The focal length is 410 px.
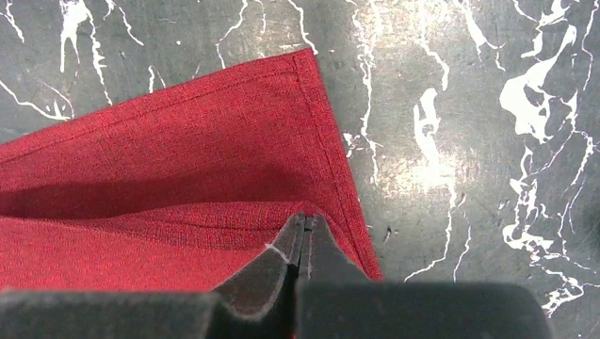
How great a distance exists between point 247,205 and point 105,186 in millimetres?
79

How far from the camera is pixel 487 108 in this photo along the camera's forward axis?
0.676ft

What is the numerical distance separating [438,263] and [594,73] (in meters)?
0.130

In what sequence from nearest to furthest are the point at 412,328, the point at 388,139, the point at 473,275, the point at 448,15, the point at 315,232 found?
the point at 412,328 < the point at 315,232 < the point at 448,15 < the point at 388,139 < the point at 473,275

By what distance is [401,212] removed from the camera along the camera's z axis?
0.227m

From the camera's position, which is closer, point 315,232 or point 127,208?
point 315,232

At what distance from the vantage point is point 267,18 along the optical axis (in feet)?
0.654

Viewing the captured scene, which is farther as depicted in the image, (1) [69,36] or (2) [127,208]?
(2) [127,208]

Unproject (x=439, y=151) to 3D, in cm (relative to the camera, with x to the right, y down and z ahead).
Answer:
(7.5, -1.0, 21.5)

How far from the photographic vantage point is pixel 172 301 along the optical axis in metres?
0.034

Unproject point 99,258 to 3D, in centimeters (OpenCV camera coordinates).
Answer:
(-9.9, 4.4, 20.6)

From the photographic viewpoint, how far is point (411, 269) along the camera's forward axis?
0.780 feet

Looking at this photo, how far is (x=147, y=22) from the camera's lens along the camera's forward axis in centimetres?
20.3

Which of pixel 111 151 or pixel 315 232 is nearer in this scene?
pixel 315 232

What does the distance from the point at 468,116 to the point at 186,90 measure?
0.478 ft

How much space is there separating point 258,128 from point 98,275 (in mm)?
108

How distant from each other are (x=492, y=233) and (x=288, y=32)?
158 millimetres

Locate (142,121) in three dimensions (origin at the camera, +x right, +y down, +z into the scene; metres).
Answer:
(-0.081, -0.025, 0.218)

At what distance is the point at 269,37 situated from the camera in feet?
0.663

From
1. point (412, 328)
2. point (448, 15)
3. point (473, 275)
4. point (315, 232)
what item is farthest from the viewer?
point (473, 275)

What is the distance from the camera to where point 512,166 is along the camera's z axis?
0.215m

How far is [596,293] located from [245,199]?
0.220 m

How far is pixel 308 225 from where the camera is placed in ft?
0.429
